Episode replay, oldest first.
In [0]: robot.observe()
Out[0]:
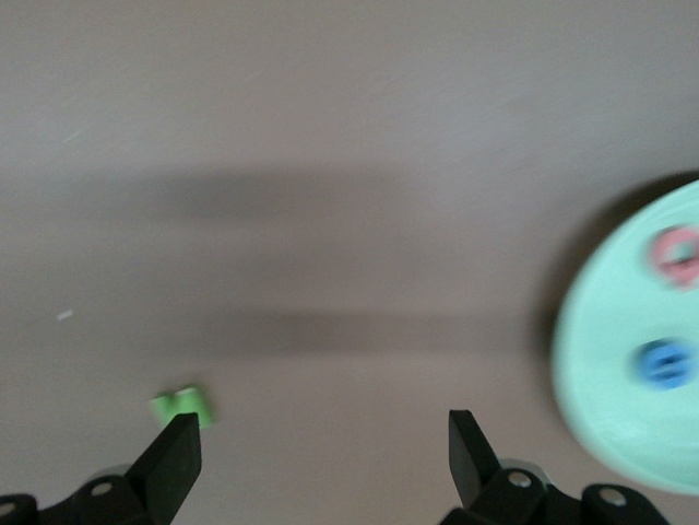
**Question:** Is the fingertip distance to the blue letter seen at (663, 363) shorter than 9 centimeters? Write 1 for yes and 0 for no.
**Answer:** 0

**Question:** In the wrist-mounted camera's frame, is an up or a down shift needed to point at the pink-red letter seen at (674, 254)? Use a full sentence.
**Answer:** From the wrist cam's viewpoint, getting the tool on the pink-red letter seen at (674, 254) means going up.

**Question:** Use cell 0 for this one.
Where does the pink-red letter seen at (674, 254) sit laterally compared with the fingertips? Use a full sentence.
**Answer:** The left/right displacement of the pink-red letter seen at (674, 254) relative to the tool tip is 20.2 centimeters right.

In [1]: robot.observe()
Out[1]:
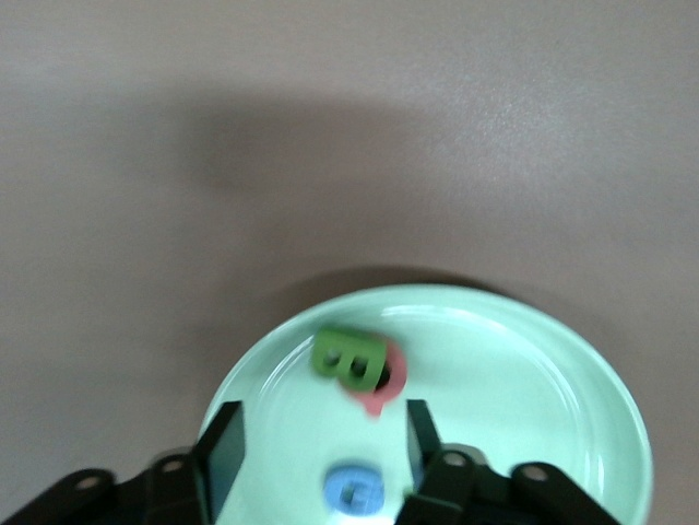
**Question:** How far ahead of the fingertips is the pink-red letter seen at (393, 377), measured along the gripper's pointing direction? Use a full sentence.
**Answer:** Counting only the direction the gripper points, the pink-red letter seen at (393, 377) is ahead of the jaw tips by 2.8 centimeters.

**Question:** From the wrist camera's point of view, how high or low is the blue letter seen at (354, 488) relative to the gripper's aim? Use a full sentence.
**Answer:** Aligning the fingers with the blue letter seen at (354, 488), as seen in the wrist camera, takes a vertical move of 6.0 centimeters down.

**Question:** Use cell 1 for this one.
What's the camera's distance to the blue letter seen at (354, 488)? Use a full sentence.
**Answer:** The blue letter seen at (354, 488) lies at roughly 21.4 centimeters from the camera.

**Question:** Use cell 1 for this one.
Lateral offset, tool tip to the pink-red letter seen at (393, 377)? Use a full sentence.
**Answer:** The horizontal offset in the image from the tool tip to the pink-red letter seen at (393, 377) is 3.0 centimeters right.

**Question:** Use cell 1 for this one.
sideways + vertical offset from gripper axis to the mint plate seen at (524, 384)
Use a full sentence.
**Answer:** The planar move that aligns the end effector with the mint plate seen at (524, 384) is 9.1 centimeters right and 0.1 centimeters up.

